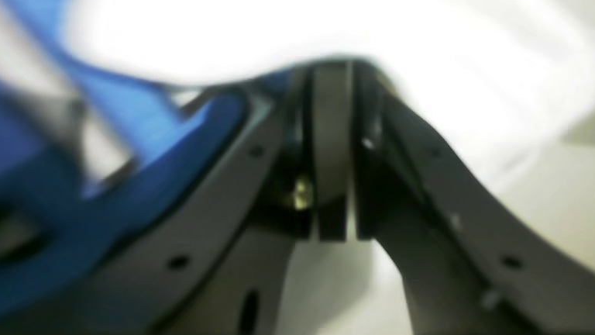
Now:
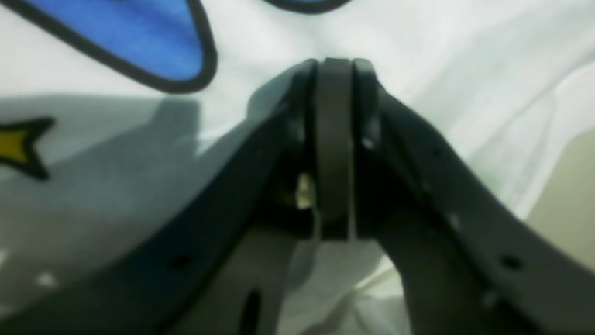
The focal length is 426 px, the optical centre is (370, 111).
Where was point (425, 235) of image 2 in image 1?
on the gripper
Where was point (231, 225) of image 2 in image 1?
on the gripper
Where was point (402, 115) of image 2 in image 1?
on the gripper
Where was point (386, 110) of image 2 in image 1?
on the gripper
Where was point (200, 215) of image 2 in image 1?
on the gripper
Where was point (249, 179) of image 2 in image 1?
on the gripper
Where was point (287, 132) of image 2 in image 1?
on the gripper
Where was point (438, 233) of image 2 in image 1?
on the gripper
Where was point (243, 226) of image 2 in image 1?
on the gripper
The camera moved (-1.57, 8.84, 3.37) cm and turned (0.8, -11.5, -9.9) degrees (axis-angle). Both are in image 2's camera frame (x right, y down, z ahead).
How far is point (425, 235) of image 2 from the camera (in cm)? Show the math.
Match in image 1: it moves with the camera, so can't triangulate
Depth ~ 7.4 cm
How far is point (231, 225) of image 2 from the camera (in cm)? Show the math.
Match in image 1: it moves with the camera, so can't triangulate
Depth ~ 6.7 cm
